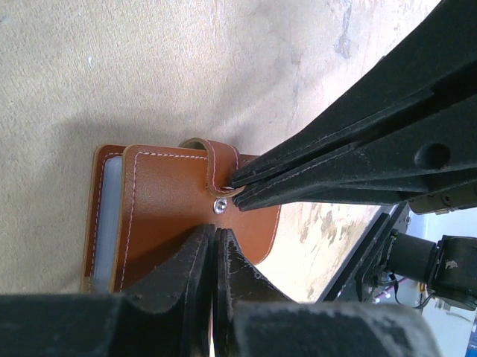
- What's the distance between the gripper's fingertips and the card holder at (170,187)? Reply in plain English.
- Estimated at 3.3 cm.
